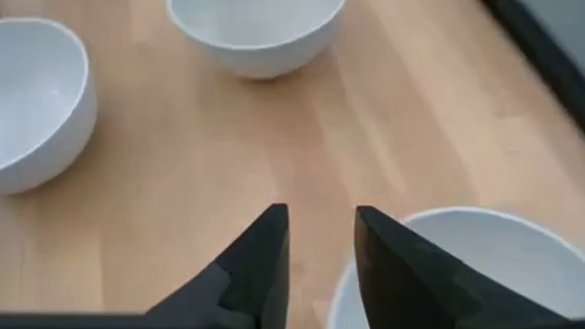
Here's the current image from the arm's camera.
How far from the camera would you say the spot at <205, 225> is? -> About 32.6 centimetres
Is the spot at <57, 294> nearer than 20 centimetres to the camera or not? -> No
camera to the spot at <132, 140> distance pls -> About 36.6 centimetres
Distance of the spot at <344, 25> from the lens? -> About 42.3 centimetres
From where this photo was taken, how far away is the spot at <260, 157>? -> About 35.3 centimetres
Which sits further from the lens, the spot at <226, 230> or the spot at <294, 87>? -> The spot at <294, 87>
